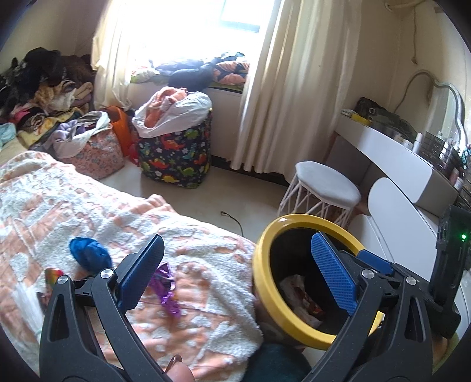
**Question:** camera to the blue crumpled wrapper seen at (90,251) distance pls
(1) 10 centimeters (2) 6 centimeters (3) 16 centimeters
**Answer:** 3

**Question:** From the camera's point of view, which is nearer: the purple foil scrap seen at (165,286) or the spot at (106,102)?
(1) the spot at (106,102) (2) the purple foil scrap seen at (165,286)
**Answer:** 2

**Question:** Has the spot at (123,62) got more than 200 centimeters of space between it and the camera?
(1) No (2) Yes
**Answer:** 1

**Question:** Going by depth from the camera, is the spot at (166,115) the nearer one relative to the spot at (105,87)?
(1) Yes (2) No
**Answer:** 1

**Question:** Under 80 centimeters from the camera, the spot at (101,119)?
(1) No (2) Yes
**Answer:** 1

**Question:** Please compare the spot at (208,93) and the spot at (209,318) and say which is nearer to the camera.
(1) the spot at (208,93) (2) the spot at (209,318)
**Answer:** 2

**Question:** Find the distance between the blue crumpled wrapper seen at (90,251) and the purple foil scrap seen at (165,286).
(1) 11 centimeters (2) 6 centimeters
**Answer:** 1

